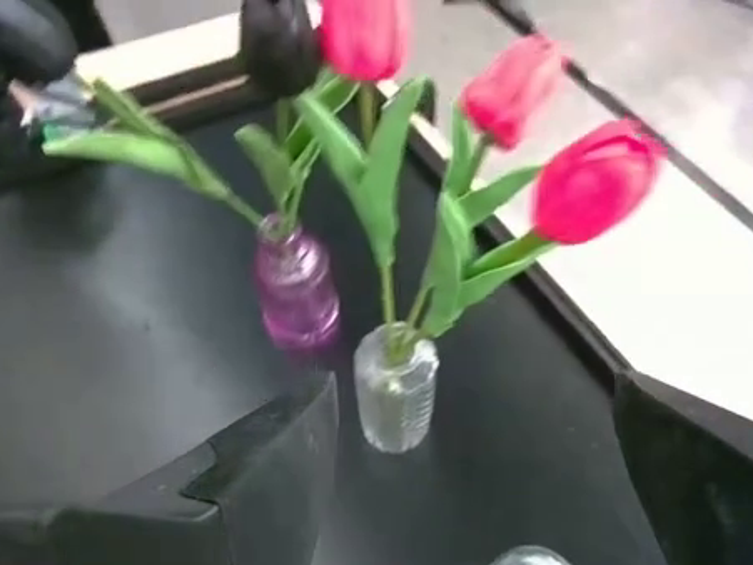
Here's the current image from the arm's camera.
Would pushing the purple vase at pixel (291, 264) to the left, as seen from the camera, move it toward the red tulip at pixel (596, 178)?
no
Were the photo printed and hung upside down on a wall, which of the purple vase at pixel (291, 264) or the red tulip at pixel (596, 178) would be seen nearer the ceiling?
the purple vase
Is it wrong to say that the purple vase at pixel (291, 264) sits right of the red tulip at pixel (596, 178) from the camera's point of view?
yes
